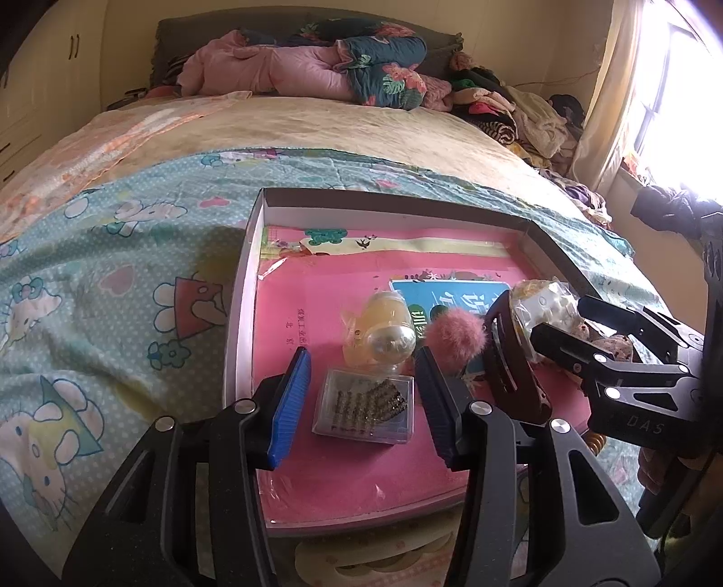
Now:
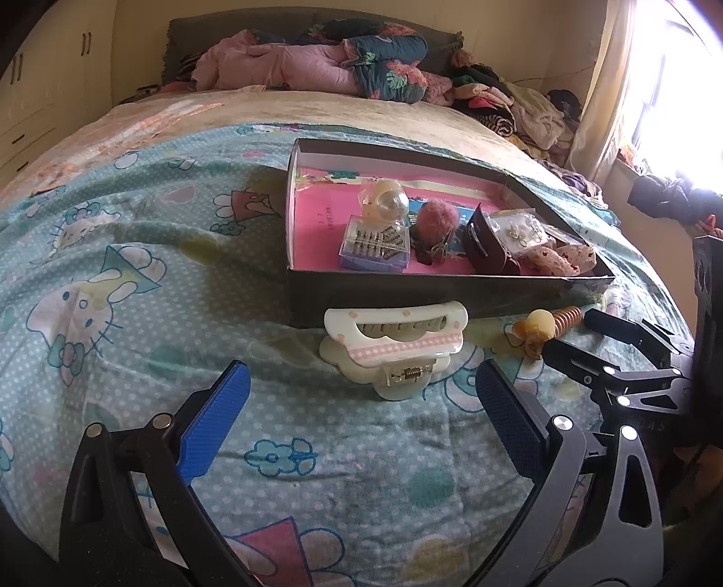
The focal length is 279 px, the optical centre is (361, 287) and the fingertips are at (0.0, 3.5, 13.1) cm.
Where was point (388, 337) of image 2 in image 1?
[375, 571]
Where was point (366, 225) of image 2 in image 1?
[351, 378]
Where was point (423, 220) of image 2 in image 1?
[434, 350]
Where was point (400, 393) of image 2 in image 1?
out of view
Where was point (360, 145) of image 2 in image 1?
[348, 192]
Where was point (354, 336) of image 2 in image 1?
[334, 579]
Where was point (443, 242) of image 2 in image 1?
[458, 374]
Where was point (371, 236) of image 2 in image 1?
[359, 400]
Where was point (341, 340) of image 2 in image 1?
[318, 584]
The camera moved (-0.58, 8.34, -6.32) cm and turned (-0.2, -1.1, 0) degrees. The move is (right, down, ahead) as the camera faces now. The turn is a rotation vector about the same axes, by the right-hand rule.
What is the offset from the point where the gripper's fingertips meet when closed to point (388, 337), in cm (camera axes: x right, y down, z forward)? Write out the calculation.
In image 1: (375, 571)
Lens distortion: too large to triangulate
Depth ≈ 12.6 cm
Right of the camera = (x - centre x) · depth / focal length = (388 - 361) · 12.6 / 279 = 1.2 cm
Down from the camera = (y - centre y) · depth / focal length = (337 - 287) · 12.6 / 279 = 2.3 cm
From the fingertips = (right, down, depth) - fingertips = (1.2, 2.3, 12.6) - (0.0, 3.5, 13.1) = (1.2, -1.2, -0.5) cm
Is that point where the fingertips would close? maybe
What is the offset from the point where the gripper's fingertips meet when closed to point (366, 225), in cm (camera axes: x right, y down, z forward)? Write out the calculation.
In image 1: (351, 378)
Lens distortion: small
Without the rotation = (351, 378) rotated by (0.2, 1.1, 0) degrees = (356, 377)
Disparity in y = 377 - 225 = 152 px
Pixels from centre = 377 - 287 = 90 px
Depth = (focal length · move down - pixels from centre · move ahead) / disparity = (279 · 8.34 - 90 · (-6.32)) / 152 = (2326.86 - (-568.8)) / 152 = 2895.66 / 152 = 19.1 cm
Right of the camera = (x - centre x) · depth / focal length = (366 - 361) · 19.1 / 279 = 0.3 cm
Down from the camera = (y - centre y) · depth / focal length = (225 - 287) · 19.1 / 279 = -4.2 cm
From the fingertips = (right, down, depth) - fingertips = (0.3, -4.2, 19.1) - (0.0, 3.5, 13.1) = (0.3, -7.7, 6.0) cm
Is that point where the fingertips would close? no
